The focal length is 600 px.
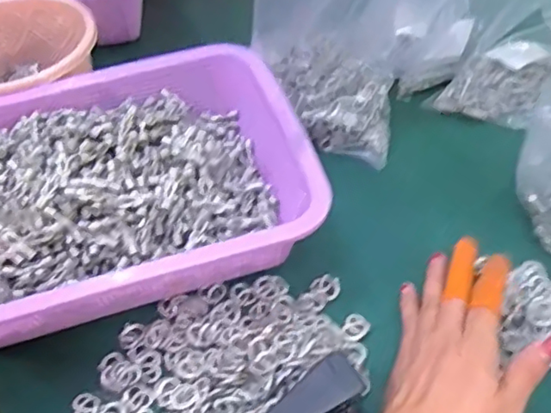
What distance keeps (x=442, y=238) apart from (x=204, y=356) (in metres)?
0.217

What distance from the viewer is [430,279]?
430 millimetres

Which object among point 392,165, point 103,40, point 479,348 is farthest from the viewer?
point 103,40

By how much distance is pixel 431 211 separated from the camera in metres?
0.511

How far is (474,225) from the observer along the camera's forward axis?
50.1 cm

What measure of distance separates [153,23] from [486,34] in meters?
0.388

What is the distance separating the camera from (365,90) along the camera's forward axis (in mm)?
540

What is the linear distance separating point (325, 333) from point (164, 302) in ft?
0.409

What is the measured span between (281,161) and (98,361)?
207 millimetres

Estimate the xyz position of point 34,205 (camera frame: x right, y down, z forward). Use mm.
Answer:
(-172, -1, 420)

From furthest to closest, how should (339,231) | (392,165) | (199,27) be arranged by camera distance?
(199,27), (392,165), (339,231)

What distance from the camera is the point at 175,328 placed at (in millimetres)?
431

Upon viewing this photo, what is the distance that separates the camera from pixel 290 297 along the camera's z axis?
0.450 m

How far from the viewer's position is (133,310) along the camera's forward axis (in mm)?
443

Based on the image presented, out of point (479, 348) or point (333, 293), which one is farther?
point (333, 293)

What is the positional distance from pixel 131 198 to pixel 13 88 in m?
0.152

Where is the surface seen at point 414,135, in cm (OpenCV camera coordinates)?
(13.1, -6.7, 57.0)

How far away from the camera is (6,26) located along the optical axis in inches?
22.20

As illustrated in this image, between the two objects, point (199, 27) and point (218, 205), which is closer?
point (218, 205)

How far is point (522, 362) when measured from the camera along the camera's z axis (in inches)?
14.29

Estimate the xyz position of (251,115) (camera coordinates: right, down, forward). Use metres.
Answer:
(-0.021, -0.080, 0.531)

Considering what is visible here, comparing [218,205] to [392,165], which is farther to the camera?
[392,165]

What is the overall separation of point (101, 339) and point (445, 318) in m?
0.242
